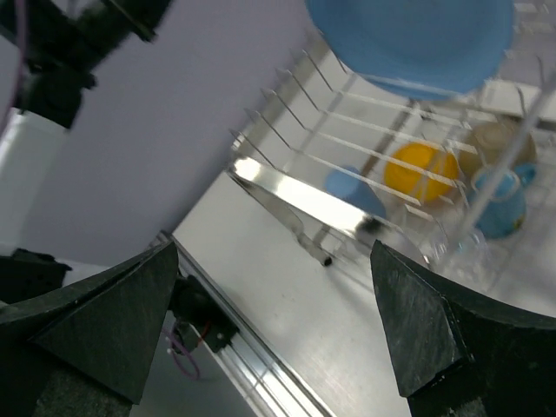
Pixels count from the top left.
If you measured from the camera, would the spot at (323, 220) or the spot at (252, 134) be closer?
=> spot at (323, 220)
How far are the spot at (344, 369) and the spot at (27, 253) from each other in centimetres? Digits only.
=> 52.0
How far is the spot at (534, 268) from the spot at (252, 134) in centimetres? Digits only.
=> 47.2
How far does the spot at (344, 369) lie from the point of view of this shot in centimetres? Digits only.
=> 57.7
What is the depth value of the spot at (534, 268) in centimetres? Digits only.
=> 51.5
